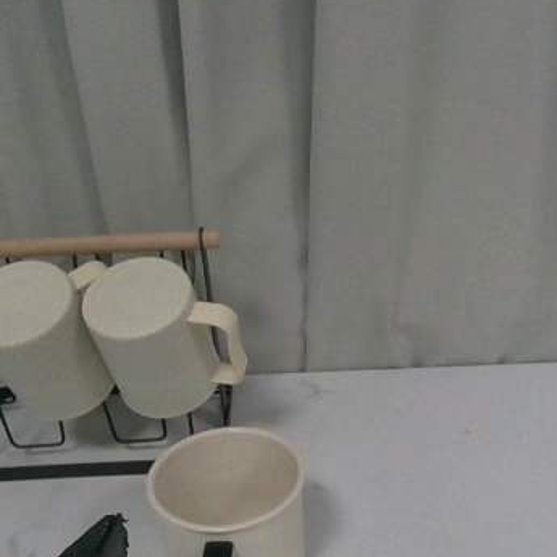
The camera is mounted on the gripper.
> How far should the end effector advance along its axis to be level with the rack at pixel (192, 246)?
~385 millimetres
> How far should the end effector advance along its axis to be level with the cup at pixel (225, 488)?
~271 millimetres
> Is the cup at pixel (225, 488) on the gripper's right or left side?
left
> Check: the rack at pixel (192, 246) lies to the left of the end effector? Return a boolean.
true
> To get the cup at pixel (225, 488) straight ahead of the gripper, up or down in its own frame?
down
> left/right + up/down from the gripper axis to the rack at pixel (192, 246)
97 millimetres left and 87 millimetres down
